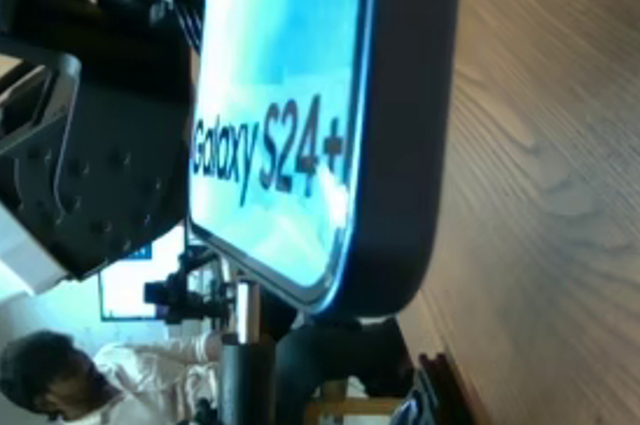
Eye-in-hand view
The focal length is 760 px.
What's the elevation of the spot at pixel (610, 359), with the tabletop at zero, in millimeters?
Approximately 0 millimetres.

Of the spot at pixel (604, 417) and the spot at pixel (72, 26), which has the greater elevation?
The spot at pixel (72, 26).

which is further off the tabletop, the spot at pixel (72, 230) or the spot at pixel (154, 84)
The spot at pixel (72, 230).

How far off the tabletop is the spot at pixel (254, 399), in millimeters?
Approximately 187 millimetres.

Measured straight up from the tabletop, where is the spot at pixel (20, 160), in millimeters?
Approximately 249 millimetres.

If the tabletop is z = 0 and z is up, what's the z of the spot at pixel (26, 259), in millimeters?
Approximately 250 millimetres.

